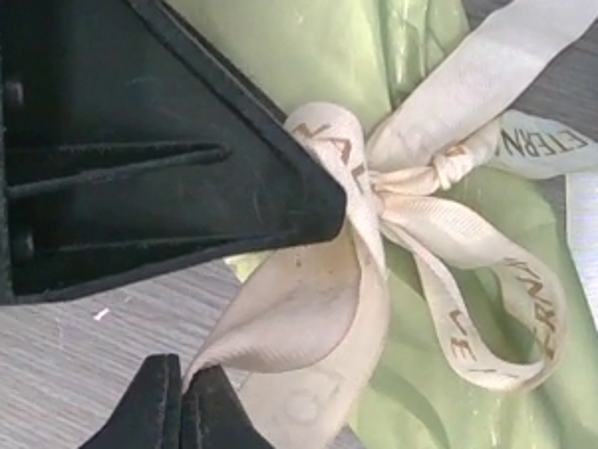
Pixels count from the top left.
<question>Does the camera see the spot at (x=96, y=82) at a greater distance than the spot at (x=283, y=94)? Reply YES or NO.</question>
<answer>NO.</answer>
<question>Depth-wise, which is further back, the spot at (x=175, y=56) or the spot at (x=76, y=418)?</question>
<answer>spot at (x=76, y=418)</answer>
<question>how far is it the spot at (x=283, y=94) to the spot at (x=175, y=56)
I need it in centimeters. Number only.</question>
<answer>8.9</answer>
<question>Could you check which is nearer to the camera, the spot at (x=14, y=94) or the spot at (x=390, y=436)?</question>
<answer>spot at (x=14, y=94)</answer>
